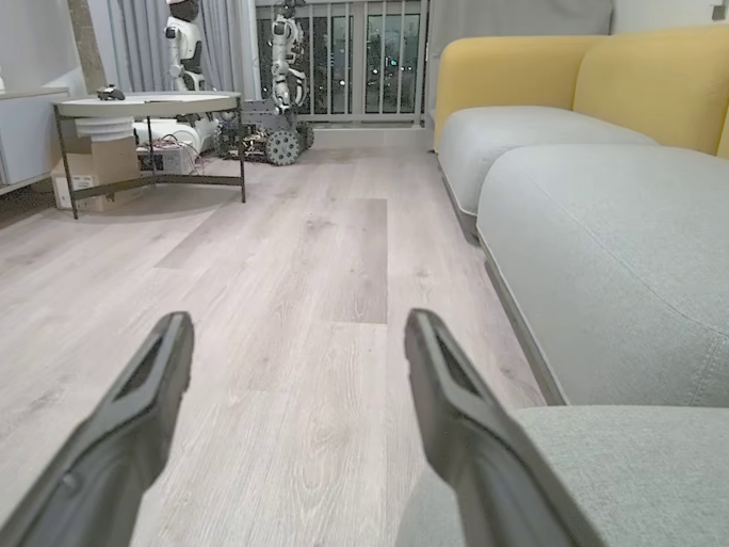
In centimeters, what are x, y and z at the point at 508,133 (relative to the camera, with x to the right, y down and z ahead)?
(45.9, -44.8, 176.1)

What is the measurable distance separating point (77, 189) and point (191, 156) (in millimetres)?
933

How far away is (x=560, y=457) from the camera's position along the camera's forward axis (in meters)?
0.380

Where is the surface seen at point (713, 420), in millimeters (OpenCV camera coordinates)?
(247, 104, 418)

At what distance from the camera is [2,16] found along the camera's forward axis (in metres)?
2.220

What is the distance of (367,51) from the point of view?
148.02 inches

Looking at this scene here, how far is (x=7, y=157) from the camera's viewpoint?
1.878 metres

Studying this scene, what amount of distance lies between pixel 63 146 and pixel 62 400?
1.398 metres

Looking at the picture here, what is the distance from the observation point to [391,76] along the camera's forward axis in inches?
149.68

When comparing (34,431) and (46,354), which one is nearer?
(34,431)

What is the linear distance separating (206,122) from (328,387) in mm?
2810

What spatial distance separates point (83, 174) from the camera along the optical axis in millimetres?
2116

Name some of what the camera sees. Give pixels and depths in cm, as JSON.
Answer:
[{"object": "round table", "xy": [146, 106], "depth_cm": 201.5}, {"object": "seat", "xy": [679, 263], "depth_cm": 72.7}]

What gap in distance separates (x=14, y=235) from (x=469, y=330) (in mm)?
1712

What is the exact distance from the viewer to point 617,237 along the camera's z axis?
32.94 inches

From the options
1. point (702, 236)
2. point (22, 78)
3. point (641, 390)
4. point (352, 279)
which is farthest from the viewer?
point (22, 78)

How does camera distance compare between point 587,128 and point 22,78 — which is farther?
point 22,78

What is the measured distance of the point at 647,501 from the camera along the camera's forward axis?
336mm
